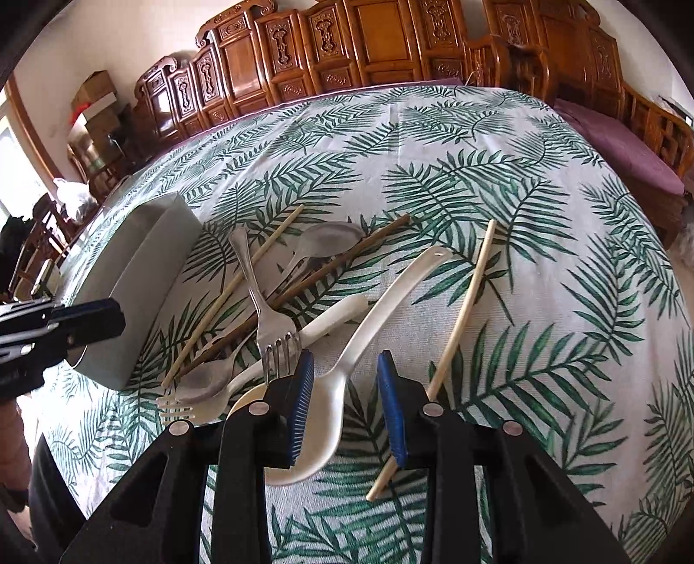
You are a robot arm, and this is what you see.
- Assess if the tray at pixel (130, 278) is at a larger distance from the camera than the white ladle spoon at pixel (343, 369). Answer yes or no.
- yes
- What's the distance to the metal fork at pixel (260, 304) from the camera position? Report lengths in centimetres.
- 17.0 centimetres
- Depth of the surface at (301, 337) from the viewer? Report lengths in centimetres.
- 15.1 centimetres
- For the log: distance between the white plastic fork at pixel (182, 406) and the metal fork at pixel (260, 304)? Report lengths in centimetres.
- 9.3 centimetres
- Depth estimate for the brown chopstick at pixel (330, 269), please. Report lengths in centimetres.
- 18.2 centimetres
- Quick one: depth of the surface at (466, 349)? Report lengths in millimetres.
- 130 millimetres
